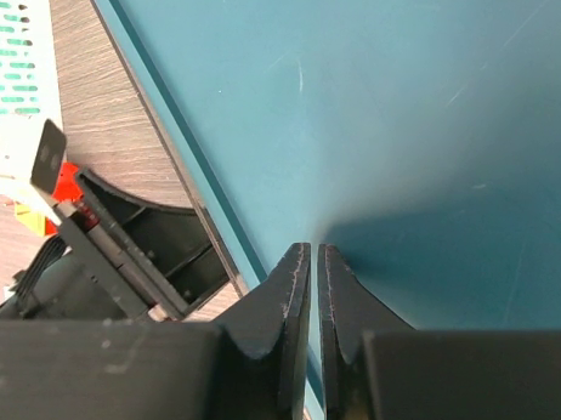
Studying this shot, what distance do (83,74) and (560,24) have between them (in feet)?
1.596

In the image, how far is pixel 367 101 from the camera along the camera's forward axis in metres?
0.130

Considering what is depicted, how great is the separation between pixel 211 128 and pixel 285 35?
43 mm

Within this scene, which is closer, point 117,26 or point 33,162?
point 117,26

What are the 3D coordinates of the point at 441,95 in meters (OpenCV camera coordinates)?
(0.041, -0.029, 0.118)

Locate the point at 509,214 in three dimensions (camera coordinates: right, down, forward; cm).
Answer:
(5.7, 0.1, 11.4)

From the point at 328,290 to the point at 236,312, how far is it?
0.079 feet

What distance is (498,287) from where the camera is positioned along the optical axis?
4.76 inches

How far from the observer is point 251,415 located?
58mm

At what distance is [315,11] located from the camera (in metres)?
0.134

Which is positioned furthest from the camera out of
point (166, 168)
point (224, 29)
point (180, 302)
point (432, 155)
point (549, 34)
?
point (166, 168)

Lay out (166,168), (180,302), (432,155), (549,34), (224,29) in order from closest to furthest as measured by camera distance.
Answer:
(549,34)
(432,155)
(224,29)
(180,302)
(166,168)

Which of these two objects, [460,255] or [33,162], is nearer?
[460,255]

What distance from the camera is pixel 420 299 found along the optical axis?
0.440 ft

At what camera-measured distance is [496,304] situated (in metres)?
0.122

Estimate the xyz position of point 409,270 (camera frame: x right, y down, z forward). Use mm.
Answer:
(37, 17, 134)

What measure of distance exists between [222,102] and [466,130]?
0.082 m

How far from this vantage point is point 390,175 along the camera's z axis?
0.430 ft

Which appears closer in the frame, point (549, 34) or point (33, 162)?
point (549, 34)

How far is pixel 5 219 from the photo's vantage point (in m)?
0.686

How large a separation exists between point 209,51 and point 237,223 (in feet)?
0.193

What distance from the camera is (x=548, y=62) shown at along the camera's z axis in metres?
0.102

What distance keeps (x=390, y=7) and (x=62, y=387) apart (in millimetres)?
118
